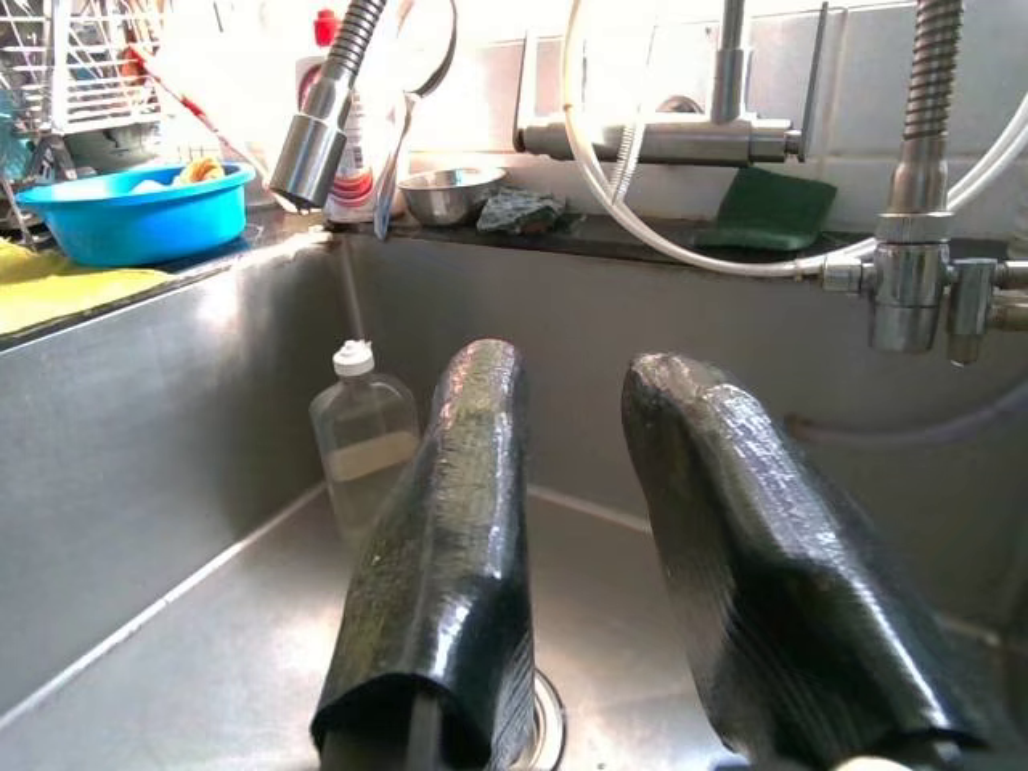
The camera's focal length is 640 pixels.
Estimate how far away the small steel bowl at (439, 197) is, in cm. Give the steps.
Physical span: about 7.1 cm
Opposite edges: (403, 197), (489, 197)
Apparent span = 489 - 403 = 86 px
Depth = focal length * physical span / apparent span = 640 * 7.1 / 86 = 52.8 cm
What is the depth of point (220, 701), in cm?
40.9
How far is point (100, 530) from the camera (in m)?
0.427
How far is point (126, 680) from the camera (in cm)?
42.5
